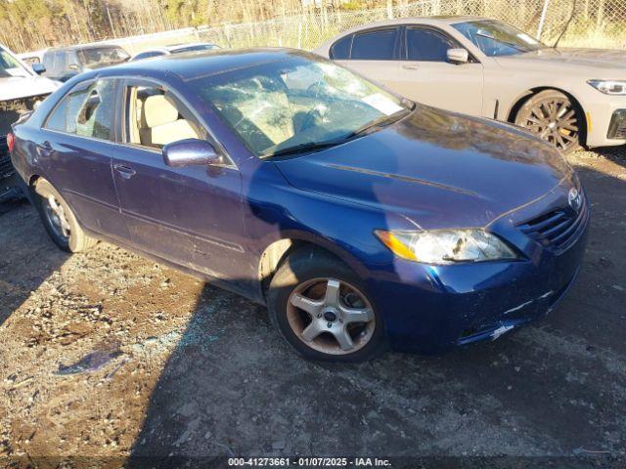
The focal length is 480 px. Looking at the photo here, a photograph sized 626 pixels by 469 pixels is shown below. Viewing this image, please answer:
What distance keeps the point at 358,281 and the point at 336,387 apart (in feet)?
2.05

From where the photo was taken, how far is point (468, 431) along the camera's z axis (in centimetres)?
223

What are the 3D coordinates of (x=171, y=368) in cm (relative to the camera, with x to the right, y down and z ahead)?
(-85, 81, 287)

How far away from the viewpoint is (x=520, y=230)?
7.41ft

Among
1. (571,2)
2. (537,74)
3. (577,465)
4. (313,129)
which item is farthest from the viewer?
(571,2)

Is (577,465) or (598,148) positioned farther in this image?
(598,148)

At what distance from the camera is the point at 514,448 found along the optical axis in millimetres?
2121

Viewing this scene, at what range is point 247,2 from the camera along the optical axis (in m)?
27.8

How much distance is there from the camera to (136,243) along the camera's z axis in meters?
3.55

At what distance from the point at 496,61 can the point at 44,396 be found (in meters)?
5.48

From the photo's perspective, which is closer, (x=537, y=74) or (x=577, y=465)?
(x=577, y=465)

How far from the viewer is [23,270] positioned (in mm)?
4328

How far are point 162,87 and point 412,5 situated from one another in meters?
11.0

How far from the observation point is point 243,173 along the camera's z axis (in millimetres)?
2682

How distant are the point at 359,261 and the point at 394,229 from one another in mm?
235

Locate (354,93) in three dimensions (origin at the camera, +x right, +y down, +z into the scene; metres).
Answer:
(0.31, -1.04, 3.51)

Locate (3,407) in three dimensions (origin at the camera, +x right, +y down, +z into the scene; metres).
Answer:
(-1.79, 1.01, 2.77)

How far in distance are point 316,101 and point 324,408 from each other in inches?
78.5

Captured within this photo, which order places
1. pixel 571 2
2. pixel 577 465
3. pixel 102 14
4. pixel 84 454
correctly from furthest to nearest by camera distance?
1. pixel 102 14
2. pixel 571 2
3. pixel 84 454
4. pixel 577 465

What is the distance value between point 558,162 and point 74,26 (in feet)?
150

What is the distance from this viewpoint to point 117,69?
354 cm

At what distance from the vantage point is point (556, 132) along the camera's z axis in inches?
208

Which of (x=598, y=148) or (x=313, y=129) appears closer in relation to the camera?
(x=313, y=129)
